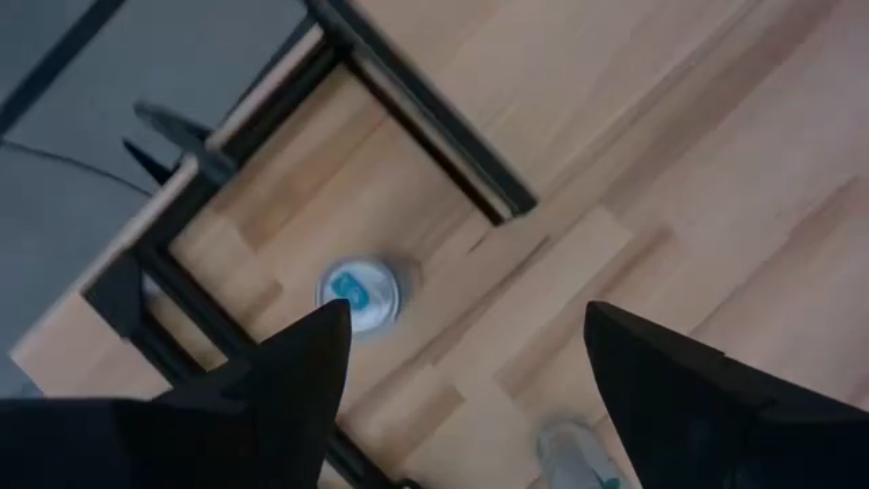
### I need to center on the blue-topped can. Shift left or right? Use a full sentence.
Aligning the TCP with the blue-topped can requires a shift to the left.

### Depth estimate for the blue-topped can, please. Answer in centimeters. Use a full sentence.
The distance between the lens and the blue-topped can is 26.3 centimeters.

